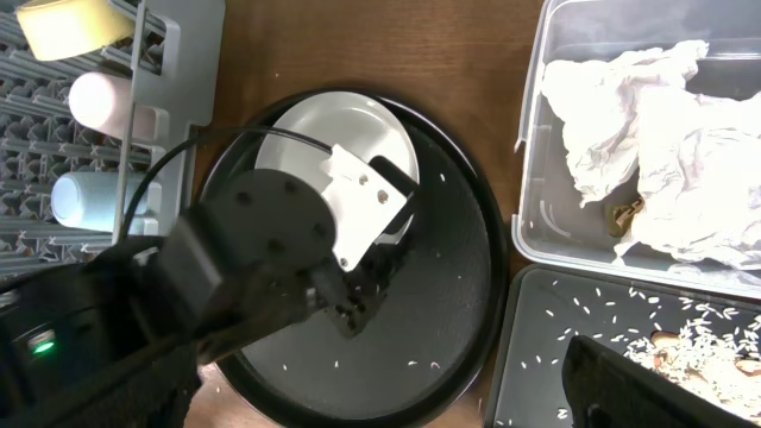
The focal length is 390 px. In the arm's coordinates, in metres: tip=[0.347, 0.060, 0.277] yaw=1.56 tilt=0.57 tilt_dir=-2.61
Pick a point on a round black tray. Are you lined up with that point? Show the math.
Round black tray: pixel (453, 308)
Where the gripper would land: (475, 265)
Offset right in the picture ≈ -0.021 m
Offset up in the picture ≈ -0.041 m
Picture right, in the arm's axes = (cos(yaw), sin(yaw)) = (cos(1.56), sin(1.56)) = (0.011, 1.000)
Picture up, in the arm's axes = (-sin(yaw), cos(yaw)) = (-1.000, 0.011)
Move = offset right * picture right + offset up * picture up = -0.021 * (0.011, 1.000) + (-0.041) * (-1.000, 0.011) = (0.041, -0.021) m
Target = tip + move = (0.347, 0.060) + (0.041, -0.021) = (0.388, 0.039) m
Length of the move = sqrt(0.041^2 + (-0.021)^2) = 0.046 m
Lined up (within 0.02 m)? 0.046 >= 0.02, so no
